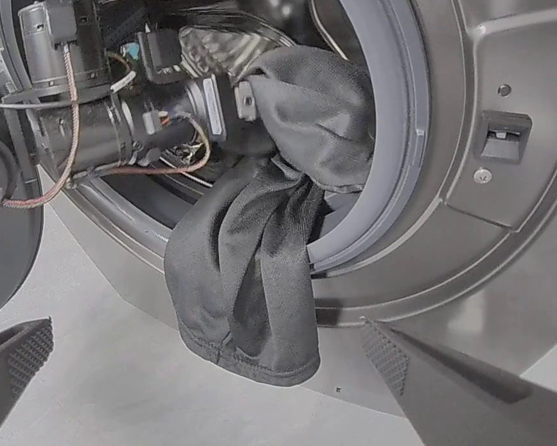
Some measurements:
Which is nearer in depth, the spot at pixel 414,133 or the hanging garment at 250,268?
The spot at pixel 414,133

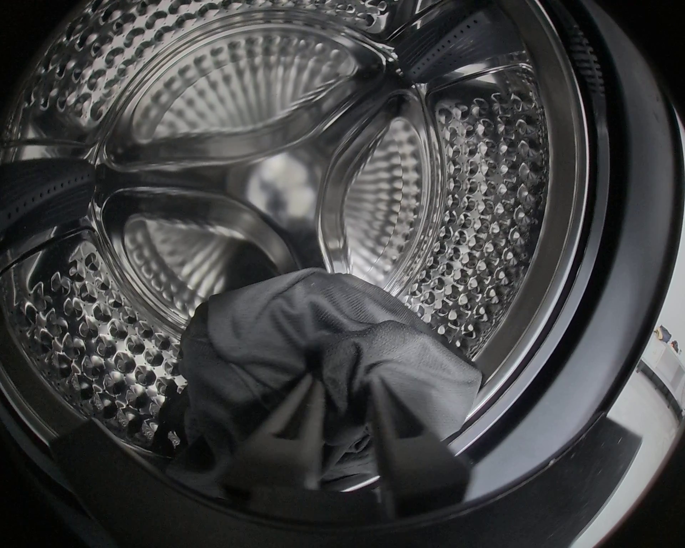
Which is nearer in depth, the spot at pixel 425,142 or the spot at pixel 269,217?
The spot at pixel 269,217

